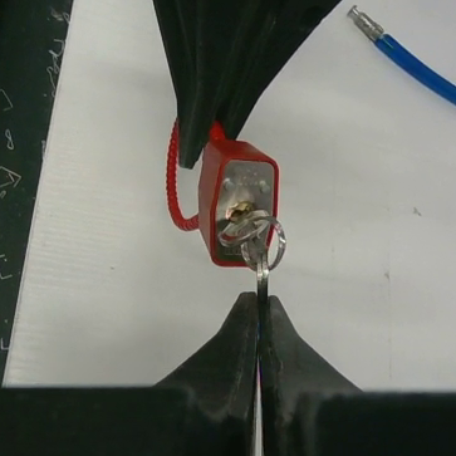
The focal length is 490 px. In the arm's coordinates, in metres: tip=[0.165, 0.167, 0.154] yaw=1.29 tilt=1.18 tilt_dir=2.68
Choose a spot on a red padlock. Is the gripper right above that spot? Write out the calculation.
Red padlock: at (239, 179)
Where the gripper would land: (158, 344)
Offset right in the picture ≈ -0.012 m (measured parallel to the ground, though from here the point appears right of the landing spot)
Offset up in the picture ≈ 0.035 m
Picture right, in the arm's axes = (cos(yaw), sin(yaw)) = (cos(1.29), sin(1.29)) = (0.277, 0.961)
Picture up, in the arm's axes = (-sin(yaw), cos(yaw)) = (-0.961, 0.277)
Move = offset right × picture right + offset up × picture up = -0.012 × (0.277, 0.961) + 0.035 × (-0.961, 0.277) = (-0.037, -0.002) m
New position = tip + move = (0.165, 0.167) + (-0.037, -0.002) = (0.128, 0.165) m
Length of the move = √((-0.037)² + (-0.002)²) = 0.037 m
Lined up (within 0.02 m)? 0.037 ≥ 0.02, so no
